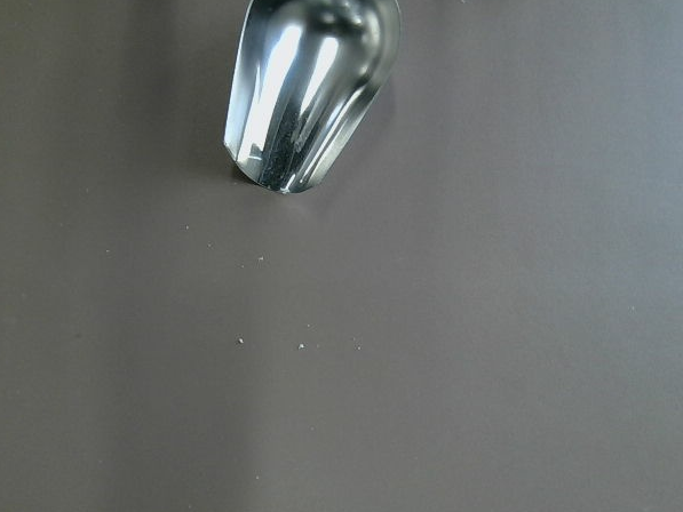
Distance from camera to the scoop located at (314, 79): does it exceed 20 cm? True or false? True
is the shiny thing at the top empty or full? it looks empty
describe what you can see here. a shiny metal scoop pokes in from the top edge, with its open end pointing down the photo. it's on a plain dark grey-brown surface with a few light crumbs scattered around. the right side of the surface looks a bit brighter and bluish from the light.
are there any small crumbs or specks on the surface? yes, a few tiny pale specks are scattered on it.
